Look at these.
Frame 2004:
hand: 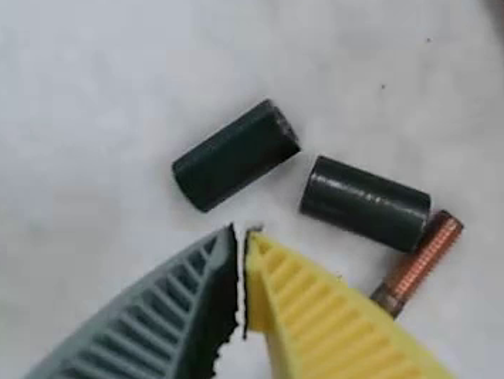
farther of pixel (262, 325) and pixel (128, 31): Pixel (128, 31).
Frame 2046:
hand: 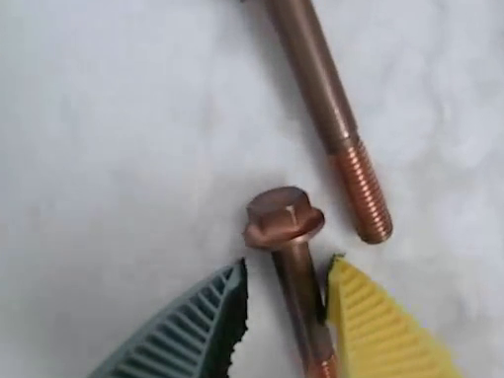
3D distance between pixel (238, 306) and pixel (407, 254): 2 inches.
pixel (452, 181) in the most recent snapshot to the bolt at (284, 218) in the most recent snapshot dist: 2 inches.
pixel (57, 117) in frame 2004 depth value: 8 inches.
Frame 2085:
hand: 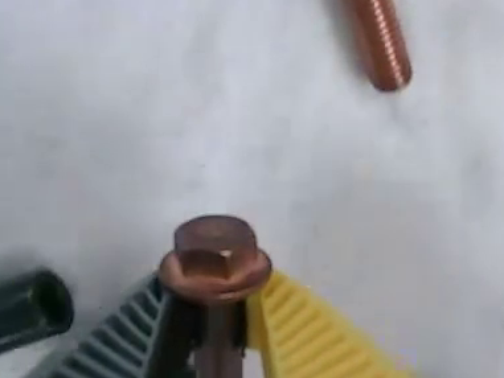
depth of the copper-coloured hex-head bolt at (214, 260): 4 inches.
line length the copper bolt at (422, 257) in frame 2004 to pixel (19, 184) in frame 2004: 5 inches.
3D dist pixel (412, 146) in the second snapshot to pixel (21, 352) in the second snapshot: 5 inches.
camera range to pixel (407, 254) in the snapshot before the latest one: 5 inches.
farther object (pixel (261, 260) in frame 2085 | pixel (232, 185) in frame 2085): Pixel (232, 185) in frame 2085.
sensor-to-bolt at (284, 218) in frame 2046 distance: 4 inches.
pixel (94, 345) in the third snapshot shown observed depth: 4 inches.
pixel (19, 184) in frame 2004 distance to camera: 8 inches.
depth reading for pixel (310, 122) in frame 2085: 6 inches.
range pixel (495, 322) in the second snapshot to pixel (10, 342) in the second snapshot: 6 inches.
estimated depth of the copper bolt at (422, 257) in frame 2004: 7 inches.
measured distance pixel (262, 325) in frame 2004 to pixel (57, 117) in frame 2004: 5 inches.
